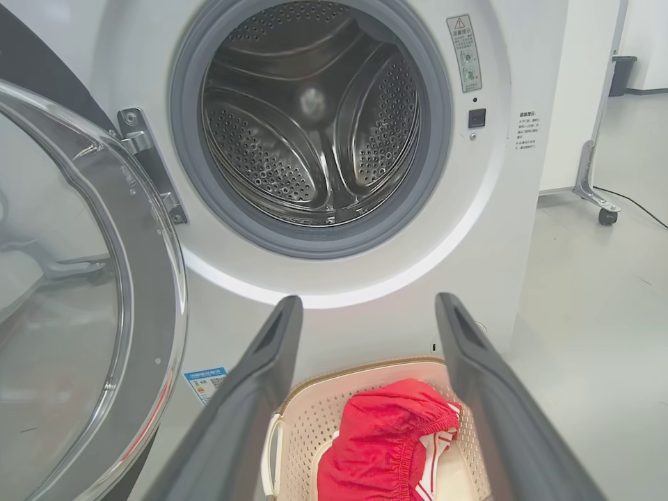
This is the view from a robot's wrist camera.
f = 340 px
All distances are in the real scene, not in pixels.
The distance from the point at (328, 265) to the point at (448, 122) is 255 mm.
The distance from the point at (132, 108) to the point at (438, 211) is 393 mm.
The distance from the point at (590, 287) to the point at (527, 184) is 704 mm.
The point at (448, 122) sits 416 mm from the camera.
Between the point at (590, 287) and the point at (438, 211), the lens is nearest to the point at (438, 211).
